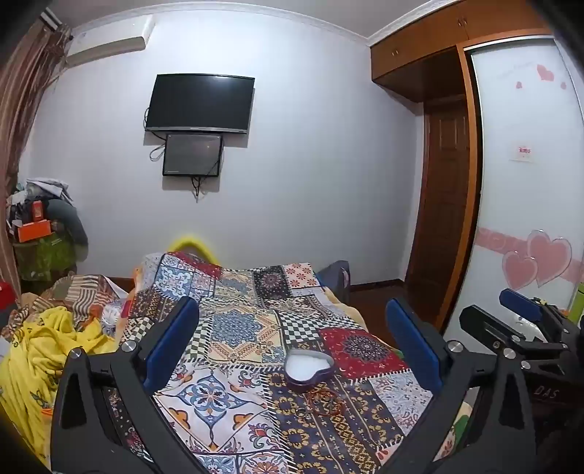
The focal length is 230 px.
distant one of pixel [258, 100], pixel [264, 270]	pixel [258, 100]
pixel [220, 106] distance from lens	4.2 feet
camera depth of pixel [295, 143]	5.1 feet
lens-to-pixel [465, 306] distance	3.1 feet
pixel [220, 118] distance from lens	4.2 feet
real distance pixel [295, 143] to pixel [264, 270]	3.3 feet
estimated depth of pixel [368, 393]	1.0 feet
